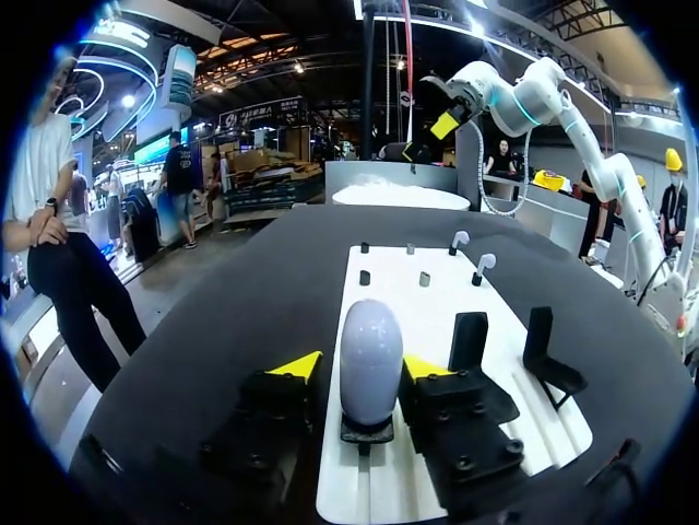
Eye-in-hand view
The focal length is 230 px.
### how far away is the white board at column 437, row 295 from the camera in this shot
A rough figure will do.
0.20 m

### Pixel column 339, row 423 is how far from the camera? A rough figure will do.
0.09 m

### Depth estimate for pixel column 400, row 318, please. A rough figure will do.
0.17 m

